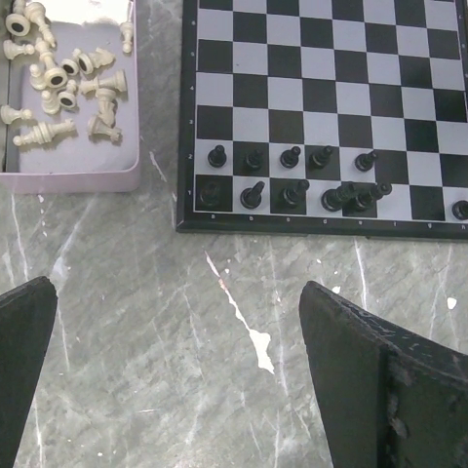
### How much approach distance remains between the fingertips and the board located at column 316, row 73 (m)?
0.276 m.

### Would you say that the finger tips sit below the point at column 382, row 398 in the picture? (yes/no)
No.

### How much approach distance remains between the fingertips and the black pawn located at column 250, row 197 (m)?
0.162 m.

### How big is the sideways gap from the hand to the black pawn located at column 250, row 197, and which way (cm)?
From here, 5.1 cm to the right.

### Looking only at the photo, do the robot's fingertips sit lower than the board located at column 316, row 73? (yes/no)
Yes.

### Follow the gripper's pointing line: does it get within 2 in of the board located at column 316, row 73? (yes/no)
No.

